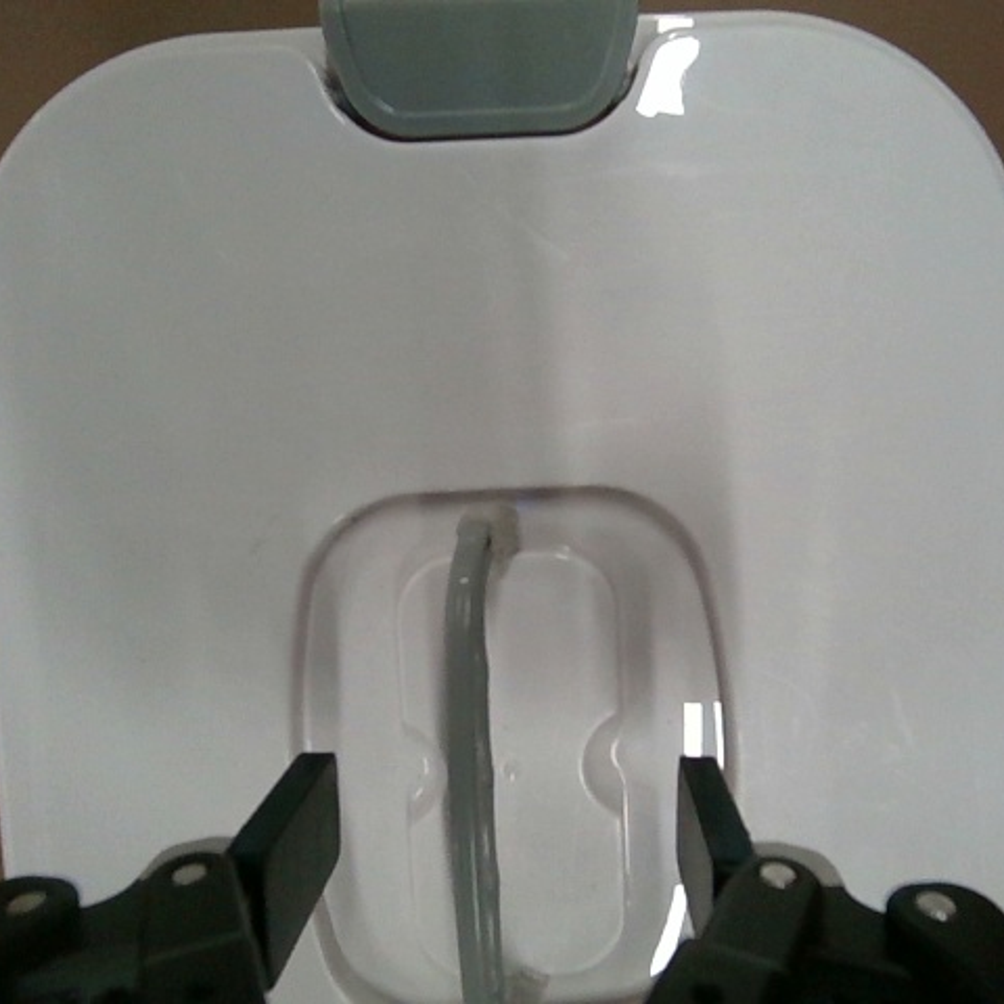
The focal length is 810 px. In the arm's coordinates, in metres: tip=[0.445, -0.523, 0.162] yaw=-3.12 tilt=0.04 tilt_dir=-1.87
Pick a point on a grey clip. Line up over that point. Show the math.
Grey clip: pixel (421, 67)
Spot straight below the gripper: (510, 784)
Error right in the picture ~ -0.014 m
Error up in the picture ~ 0.153 m
Picture right, in the arm's axes = (cos(yaw), sin(yaw)) = (cos(-3.12), sin(-3.12)) = (-1.000, -0.022)
Picture up, in the arm's axes = (-sin(yaw), cos(yaw)) = (0.022, -1.000)
Move = error right * picture right + error up * picture up = -0.014 * (-1.000, -0.022) + 0.153 * (0.022, -1.000) = (0.017, -0.153) m
Target = tip + move = (0.445, -0.523) + (0.017, -0.153) = (0.462, -0.676) m
Distance to move = sqrt(0.017**2 + (-0.153)**2) = 0.154 m
Lined up to begin with (within 0.02 m)? 0.154 >= 0.02, so no
